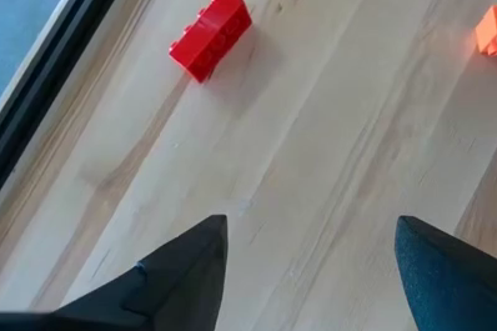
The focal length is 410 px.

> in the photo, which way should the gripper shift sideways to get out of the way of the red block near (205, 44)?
right
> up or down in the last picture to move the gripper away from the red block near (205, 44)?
down
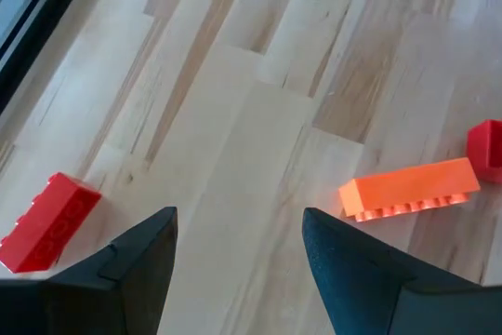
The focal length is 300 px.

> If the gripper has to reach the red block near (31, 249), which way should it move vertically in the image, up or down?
down
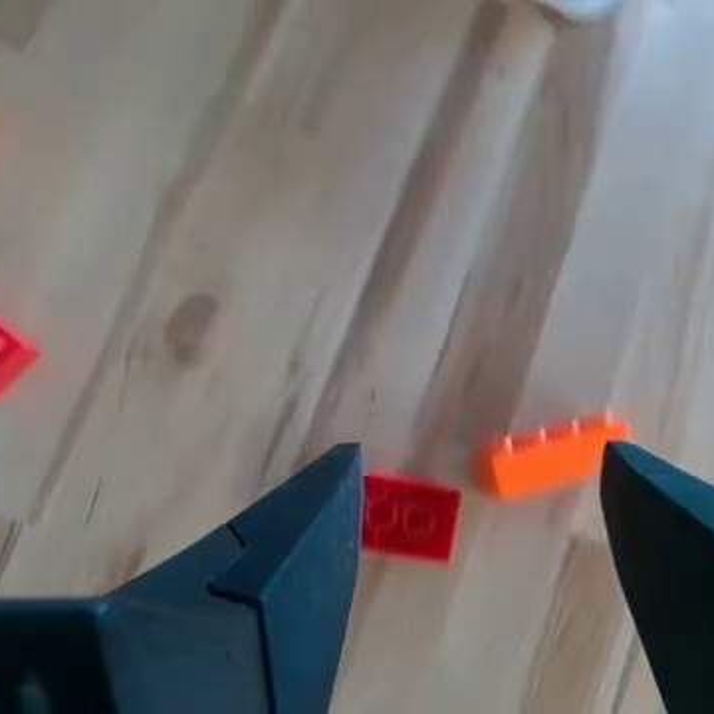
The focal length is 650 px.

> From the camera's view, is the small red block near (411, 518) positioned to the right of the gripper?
no
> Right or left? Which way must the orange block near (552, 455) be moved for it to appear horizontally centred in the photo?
left
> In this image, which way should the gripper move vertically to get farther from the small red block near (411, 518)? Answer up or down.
up
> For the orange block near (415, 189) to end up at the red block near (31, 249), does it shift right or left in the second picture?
left
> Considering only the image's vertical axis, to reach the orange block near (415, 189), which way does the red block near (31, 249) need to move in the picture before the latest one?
up
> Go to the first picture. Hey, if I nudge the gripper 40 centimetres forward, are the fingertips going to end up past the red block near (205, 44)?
yes
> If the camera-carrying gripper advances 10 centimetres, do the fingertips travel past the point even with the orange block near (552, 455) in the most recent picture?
no
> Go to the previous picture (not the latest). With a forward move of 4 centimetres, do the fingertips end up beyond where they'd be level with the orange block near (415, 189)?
no
